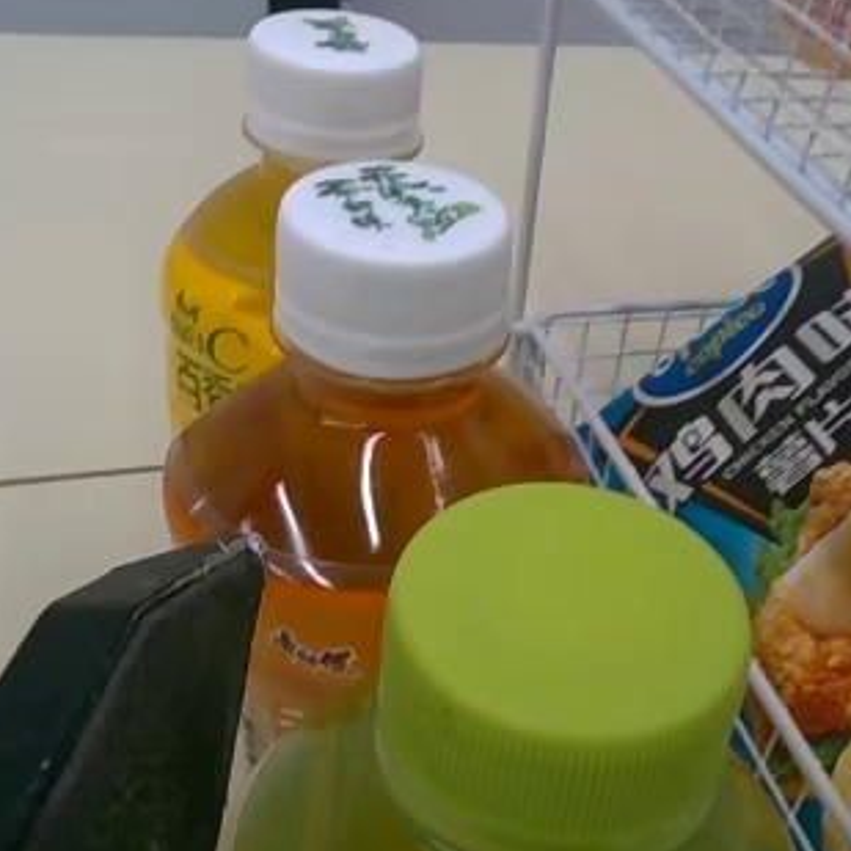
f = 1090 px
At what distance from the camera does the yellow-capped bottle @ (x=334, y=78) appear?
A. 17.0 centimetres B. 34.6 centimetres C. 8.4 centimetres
A
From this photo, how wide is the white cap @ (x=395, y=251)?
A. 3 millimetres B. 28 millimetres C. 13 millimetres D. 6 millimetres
B
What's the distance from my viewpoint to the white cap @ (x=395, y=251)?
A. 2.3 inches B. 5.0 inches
B
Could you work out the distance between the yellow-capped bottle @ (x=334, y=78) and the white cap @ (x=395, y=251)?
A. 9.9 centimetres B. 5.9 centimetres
B
